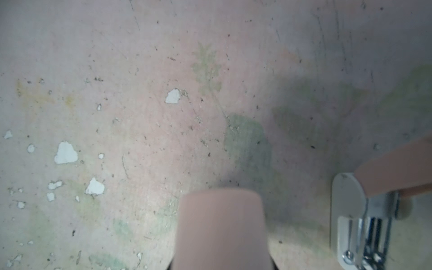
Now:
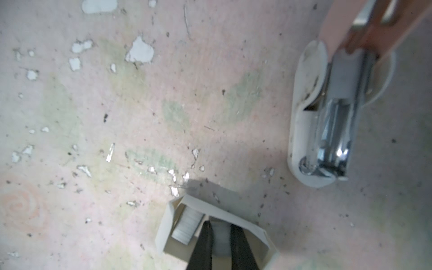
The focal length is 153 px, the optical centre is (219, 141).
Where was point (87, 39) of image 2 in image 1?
[59, 180]
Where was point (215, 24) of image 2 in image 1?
[144, 168]
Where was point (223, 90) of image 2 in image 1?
[154, 211]
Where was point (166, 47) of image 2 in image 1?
[112, 184]
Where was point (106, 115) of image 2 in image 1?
[74, 231]
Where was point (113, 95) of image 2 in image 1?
[77, 217]
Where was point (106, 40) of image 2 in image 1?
[71, 180]
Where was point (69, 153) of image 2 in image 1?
[48, 259]
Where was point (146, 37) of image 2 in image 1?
[98, 177]
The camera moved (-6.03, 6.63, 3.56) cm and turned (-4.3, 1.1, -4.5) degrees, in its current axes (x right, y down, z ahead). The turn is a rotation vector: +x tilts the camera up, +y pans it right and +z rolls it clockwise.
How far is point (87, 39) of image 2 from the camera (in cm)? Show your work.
Same point in image 1: (59, 180)
Lens distortion: small, but non-square pixels can throw off triangulation
Estimated depth ≈ 9.0 cm
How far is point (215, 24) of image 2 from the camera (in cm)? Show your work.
Same point in image 1: (144, 168)
Lens distortion: small, but non-square pixels can throw off triangulation
Estimated depth ≈ 8.4 cm
